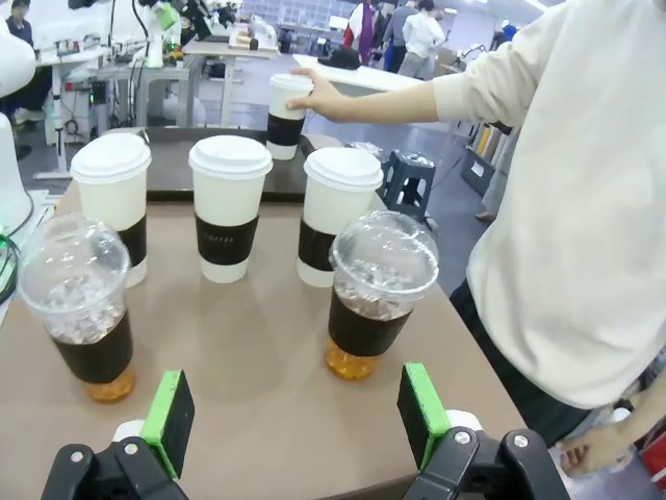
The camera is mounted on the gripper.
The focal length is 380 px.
[request] how far is it pixel (578,106) to the cups located at (364,297)
Answer in inches.
[reply] Approx. 14.2 inches
[request] depth from camera for pixel (160,111)
Answer in inches.
[reply] Approx. 94.2 inches
[request] What's the length of the vector from pixel (287,215) to pixel (189,319), in inches?
[reply] Approx. 10.5 inches
[request] Along the viewing direction, how far away is the cups located at (364,297), in inches?
[reply] Approx. 11.7 inches
[request] Under 14 inches from the camera, pixel (429,319)? Return a boolean.
[reply] False
[request] Estimate the distance between the camera and pixel (189,319). Answer in inches.
[reply] Approx. 15.8 inches
[request] Figure out the depth difference between pixel (287,215) and the closer pixel (554,119)
Answer in inches.
[reply] Approx. 8.1 inches
